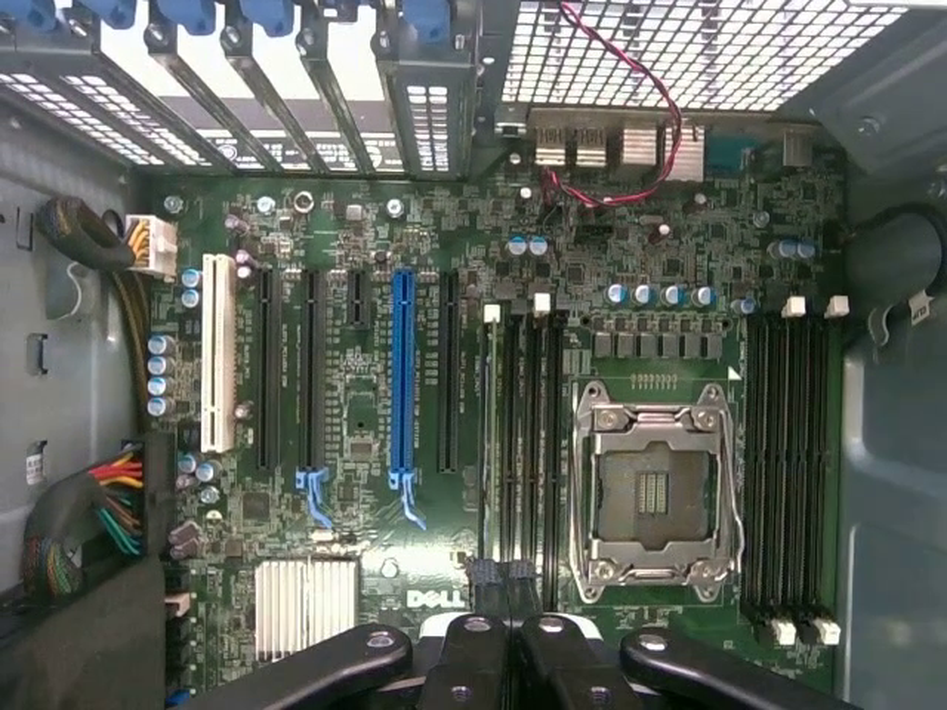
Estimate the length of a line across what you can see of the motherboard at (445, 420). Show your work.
True size ≈ 32.1 cm
Edge pixels: (154, 421), (838, 420)
Apparent size = √((838 - 154)² + (421 - 420)²) = 684 px
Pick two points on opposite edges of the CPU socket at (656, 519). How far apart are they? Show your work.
True size ≈ 8.3 cm
Edge pixels: (656, 404), (656, 583)
Apparent size = 583 - 404 = 179 px
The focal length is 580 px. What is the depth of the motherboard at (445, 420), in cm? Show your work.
Distance from the camera = focal length · true size / apparent size = 580 · 32.1 / 684 = 27.2 cm
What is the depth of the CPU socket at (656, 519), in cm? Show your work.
Distance from the camera = focal length · true size / apparent size = 580 · 8.3 / 179 = 26.9 cm
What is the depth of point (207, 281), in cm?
25.0
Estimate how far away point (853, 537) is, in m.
0.270
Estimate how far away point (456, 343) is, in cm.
26.2
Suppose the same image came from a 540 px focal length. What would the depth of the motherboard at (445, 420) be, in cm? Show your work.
Distance from the camera = focal length · true size / apparent size = 540 · 32.1 / 684 = 25.3 cm
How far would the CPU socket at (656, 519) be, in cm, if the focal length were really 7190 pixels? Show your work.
Distance from the camera = focal length · true size / apparent size = 7190 · 8.3 / 179 = 333.4 cm
